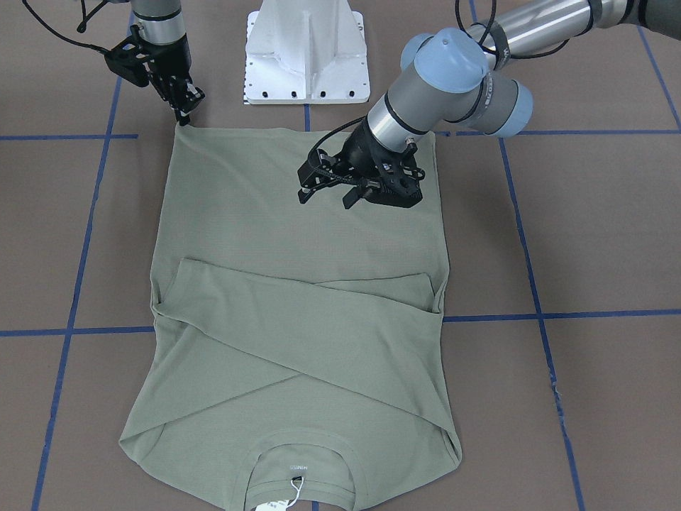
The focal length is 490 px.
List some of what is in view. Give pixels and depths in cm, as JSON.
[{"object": "white shirt price tag", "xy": [276, 504], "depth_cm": 71.5}]
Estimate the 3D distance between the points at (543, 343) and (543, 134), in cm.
45.3
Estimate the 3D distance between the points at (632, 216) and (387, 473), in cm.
68.0
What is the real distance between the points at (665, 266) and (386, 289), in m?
0.532
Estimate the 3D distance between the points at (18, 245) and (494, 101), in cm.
82.8
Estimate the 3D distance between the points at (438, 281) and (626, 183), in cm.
46.0
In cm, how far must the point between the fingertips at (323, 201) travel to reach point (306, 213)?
13.2
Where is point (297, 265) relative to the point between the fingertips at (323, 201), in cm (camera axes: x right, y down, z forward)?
-4.9, 10.4, 8.6
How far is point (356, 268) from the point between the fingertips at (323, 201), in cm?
15.1
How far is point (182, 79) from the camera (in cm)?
86.0
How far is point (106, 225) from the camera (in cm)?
89.1
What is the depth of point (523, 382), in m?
0.810
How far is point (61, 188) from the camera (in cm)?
92.3
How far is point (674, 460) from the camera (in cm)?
76.7
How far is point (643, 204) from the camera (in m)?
0.965
